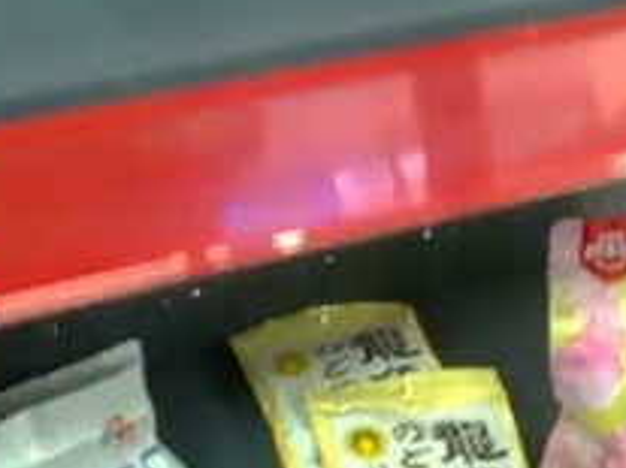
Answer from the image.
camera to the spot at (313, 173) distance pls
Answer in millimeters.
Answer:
226 millimeters
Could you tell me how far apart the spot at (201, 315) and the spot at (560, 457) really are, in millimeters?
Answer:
259 millimeters
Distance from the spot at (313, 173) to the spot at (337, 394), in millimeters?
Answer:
439 millimeters
